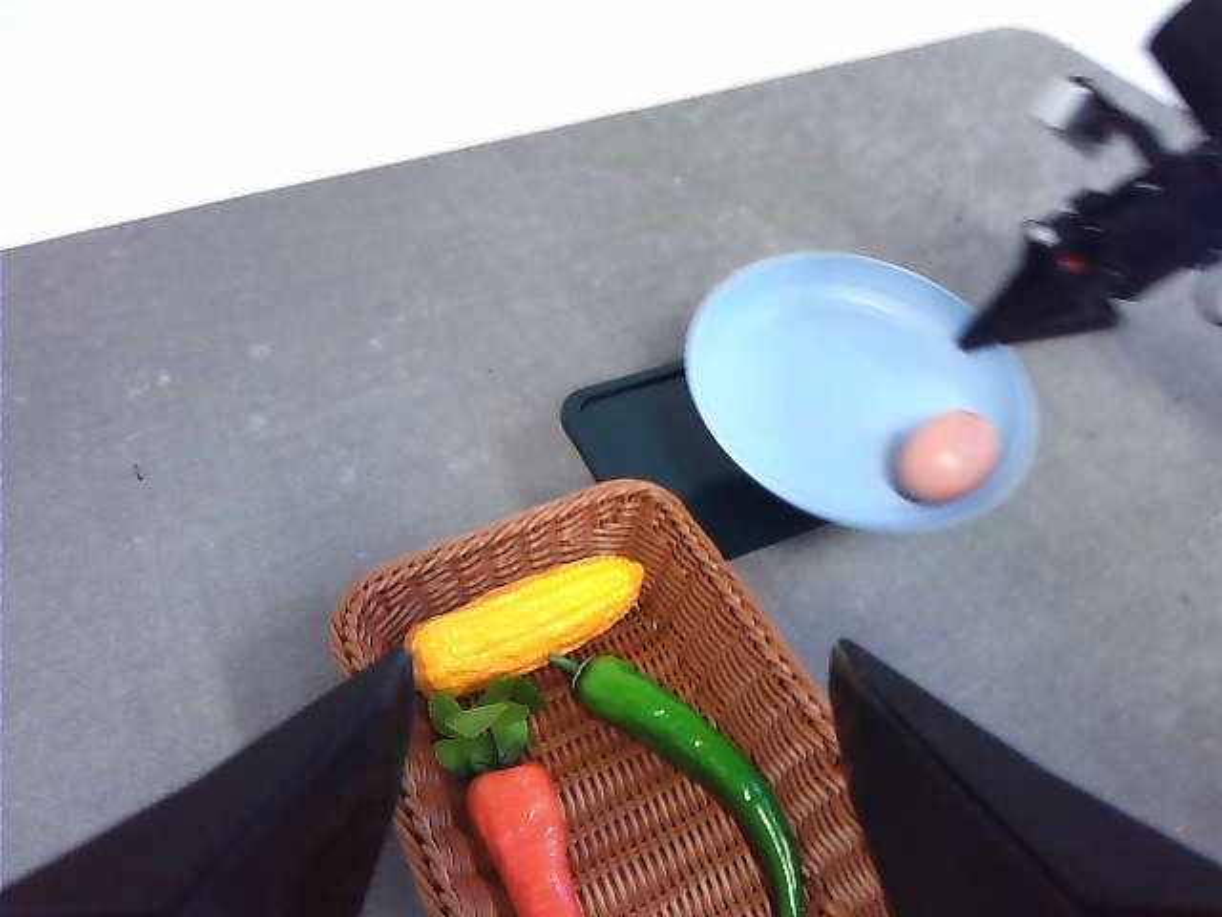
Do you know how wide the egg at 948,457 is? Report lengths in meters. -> 0.064
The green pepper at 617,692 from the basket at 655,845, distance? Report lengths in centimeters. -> 7.3
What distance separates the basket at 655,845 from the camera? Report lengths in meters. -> 0.418
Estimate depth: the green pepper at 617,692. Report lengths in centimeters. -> 43.0
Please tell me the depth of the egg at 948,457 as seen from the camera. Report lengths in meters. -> 0.493
